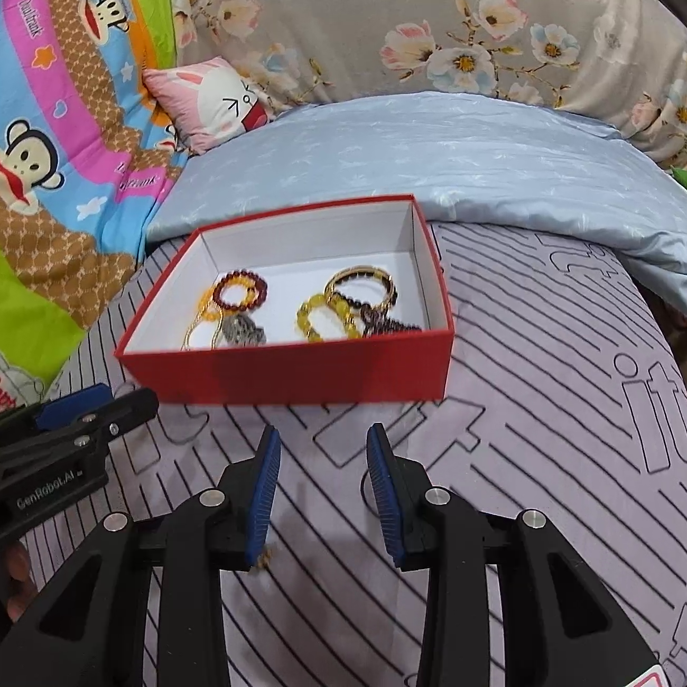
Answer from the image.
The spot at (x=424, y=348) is 5.4cm above the bed.
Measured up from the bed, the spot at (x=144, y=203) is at 6.1cm.
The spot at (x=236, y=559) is 11.5cm above the bed.
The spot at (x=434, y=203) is 2.4cm above the bed.
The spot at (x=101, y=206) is 10.0cm above the bed.
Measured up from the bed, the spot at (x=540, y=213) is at 2.3cm.
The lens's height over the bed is 18.9cm.
